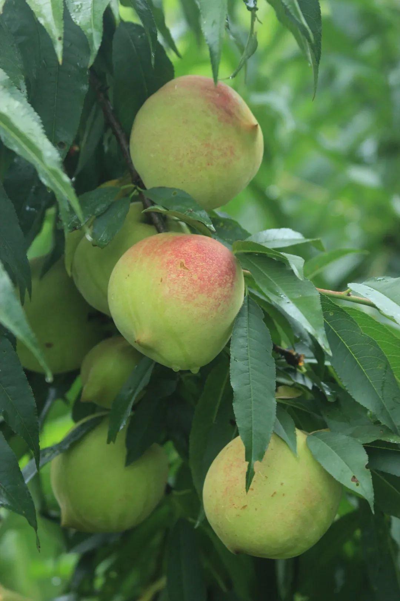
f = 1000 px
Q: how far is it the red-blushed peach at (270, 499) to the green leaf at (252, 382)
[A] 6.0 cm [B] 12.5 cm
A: A
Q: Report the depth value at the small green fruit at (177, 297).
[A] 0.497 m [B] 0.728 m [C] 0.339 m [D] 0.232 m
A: A
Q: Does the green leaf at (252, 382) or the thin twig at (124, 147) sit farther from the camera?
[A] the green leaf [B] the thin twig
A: B
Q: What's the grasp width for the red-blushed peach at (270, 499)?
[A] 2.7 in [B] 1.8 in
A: A
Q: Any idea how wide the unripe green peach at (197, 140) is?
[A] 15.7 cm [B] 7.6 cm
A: B
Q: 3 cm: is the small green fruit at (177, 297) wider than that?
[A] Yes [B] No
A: A
